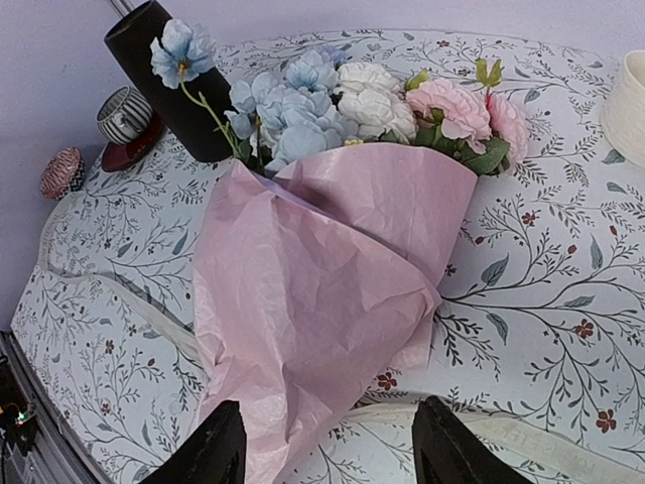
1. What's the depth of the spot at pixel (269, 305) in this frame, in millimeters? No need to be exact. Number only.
182
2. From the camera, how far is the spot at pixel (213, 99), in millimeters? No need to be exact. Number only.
357
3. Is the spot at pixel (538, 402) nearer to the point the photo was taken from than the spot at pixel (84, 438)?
yes
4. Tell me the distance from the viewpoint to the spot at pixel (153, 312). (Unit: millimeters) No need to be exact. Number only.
349
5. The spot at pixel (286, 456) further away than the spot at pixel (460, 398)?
no
